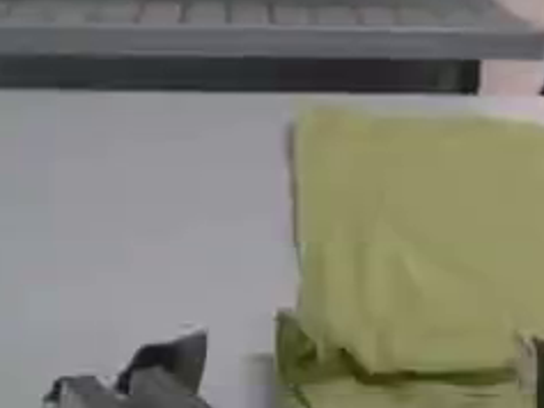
Input: Find the depth of pixel (322, 118). Give it in millimetres.
Output: Roughly 469 mm.
Input: Find the depth of pixel (448, 264). Give it in millimetres.
Output: Roughly 322 mm.
Input: Find the depth of pixel (389, 253). Give it in millimetres.
Output: Roughly 329 mm.
